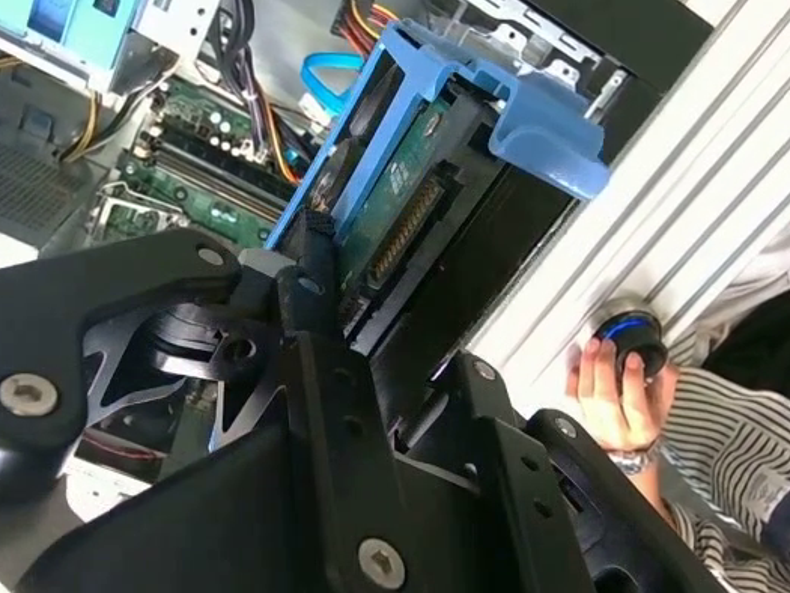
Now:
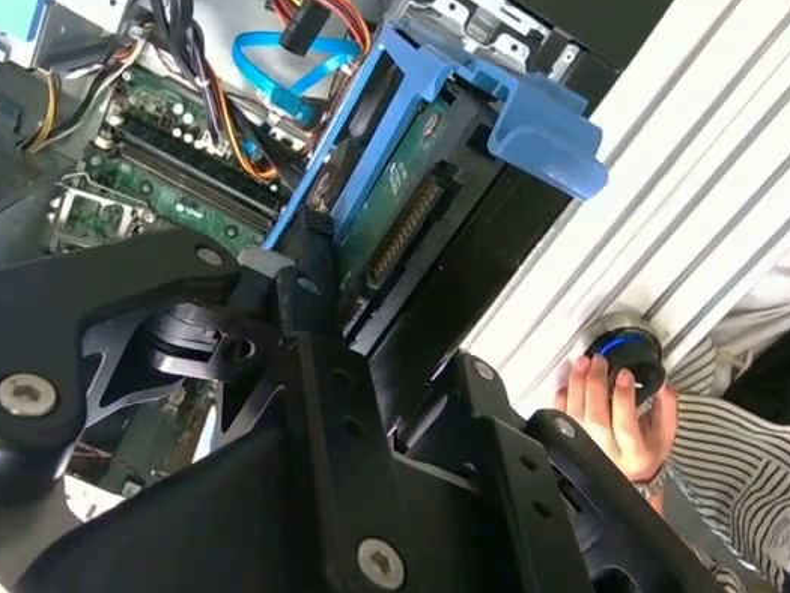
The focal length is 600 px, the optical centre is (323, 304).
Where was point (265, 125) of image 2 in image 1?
[307, 135]
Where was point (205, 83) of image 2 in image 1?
[253, 97]
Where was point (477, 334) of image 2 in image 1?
[493, 322]
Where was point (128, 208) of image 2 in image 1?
[163, 214]
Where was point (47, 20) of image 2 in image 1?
[125, 47]
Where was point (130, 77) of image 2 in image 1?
[167, 88]
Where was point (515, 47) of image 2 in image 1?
[566, 71]
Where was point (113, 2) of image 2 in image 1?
[194, 31]
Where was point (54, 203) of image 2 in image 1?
[94, 213]
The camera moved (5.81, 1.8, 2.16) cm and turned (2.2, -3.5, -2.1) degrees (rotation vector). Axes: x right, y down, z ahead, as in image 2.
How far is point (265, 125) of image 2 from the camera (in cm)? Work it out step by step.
In image 1: (307, 135)
Lens distortion: small
With the camera's turn undone = (307, 135) rotated by (-2.2, 3.5, 2.1) degrees = (349, 160)
Disparity in x = 349 - 265 = 84 px
Pixels from centre = 349 - 323 = 26 px
Depth = (focal length * move right - pixels from centre * move ahead) / disparity = (600 * 5.81 - 26 * 2.16) / 84 = (3486 - 56.16) / 84 = 3429.84 / 84 = 40.8 cm
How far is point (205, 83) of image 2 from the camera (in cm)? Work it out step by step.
In image 1: (253, 97)
Lens distortion: small
With the camera's turn undone = (253, 97) rotated by (-2.2, 3.5, 2.1) degrees = (298, 122)
Disparity in x = 298 - 205 = 93 px
Pixels from centre = 298 - 323 = -25 px
Depth = (focal length * move right - pixels from centre * move ahead) / disparity = (600 * 5.81 - (-25) * 2.16) / 93 = (3486 - (-54)) / 93 = 3540 / 93 = 38.1 cm
